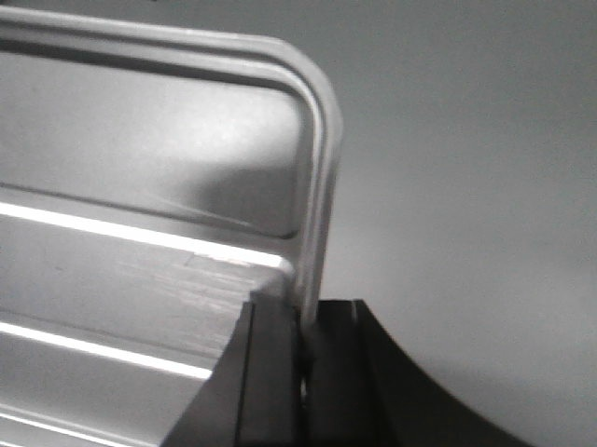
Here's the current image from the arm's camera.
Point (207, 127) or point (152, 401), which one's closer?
point (207, 127)

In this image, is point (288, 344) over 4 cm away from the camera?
yes

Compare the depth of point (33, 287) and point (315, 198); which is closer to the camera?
point (315, 198)

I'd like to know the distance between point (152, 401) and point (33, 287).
5.4 cm

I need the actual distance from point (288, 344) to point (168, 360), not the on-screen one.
7.4 cm

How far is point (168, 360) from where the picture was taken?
15.1 cm

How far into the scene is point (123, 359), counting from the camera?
15.2 cm

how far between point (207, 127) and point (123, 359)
8.5 cm

